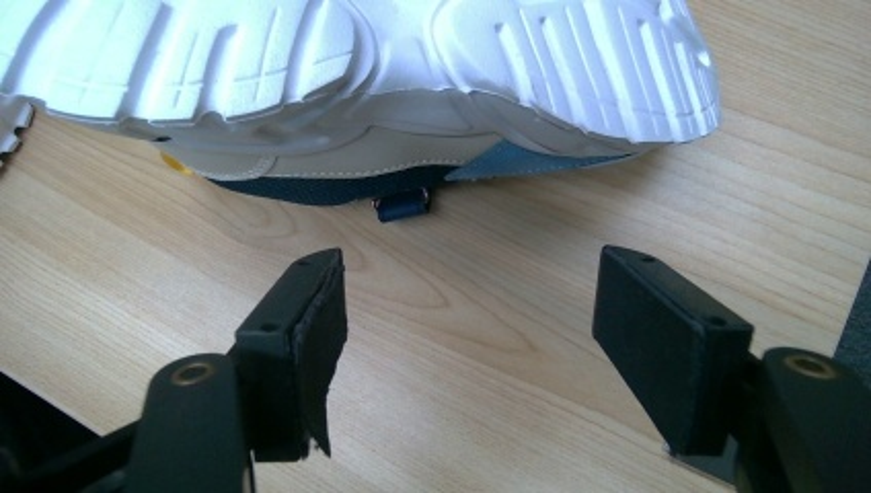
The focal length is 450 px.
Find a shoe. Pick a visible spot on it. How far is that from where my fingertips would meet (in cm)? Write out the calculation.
Where the fingertips would meet: pixel (470, 272), depth ~ 11.2 cm
Shoe: pixel (327, 101), depth ~ 10.7 cm
Forward = object depth - fingertip depth = 10.7 - 11.2 = -0.5 cm
Right of the fingertips ~ -3.5 cm
Down from the fingertips ~ -4.1 cm
Total distance = sqrt(forward**2 + right**2 + down**2) = sqrt((-0.5)**2 + (-3.5)**2 + (-4.1)**2) = 5.4 cm
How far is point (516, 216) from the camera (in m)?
0.193
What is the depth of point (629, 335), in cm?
9.1
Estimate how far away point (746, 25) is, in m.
0.198
